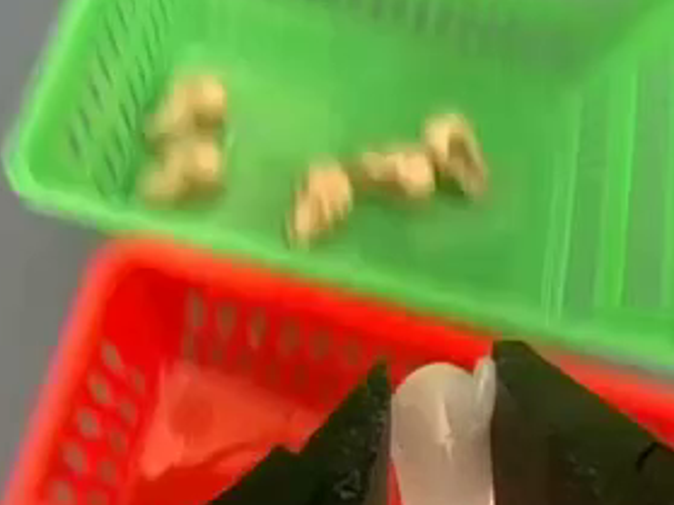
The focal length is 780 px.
camera range to the spot at pixel [498, 414]: 3.4 inches
the spot at pixel [667, 242] camera range: 8.2 inches
distance from camera to the red basket at [160, 438]: 7.8 inches
the spot at pixel [107, 368] vs the white trinket at [438, 494] closest: The white trinket at [438, 494]
farthest of the spot at pixel [131, 1] and the spot at pixel [619, 146]: The spot at pixel [619, 146]
less depth (the spot at pixel [247, 298] vs the spot at pixel [486, 15]): The spot at pixel [247, 298]
the spot at pixel [498, 414] / the red basket at [160, 438] distance: 5.1 inches
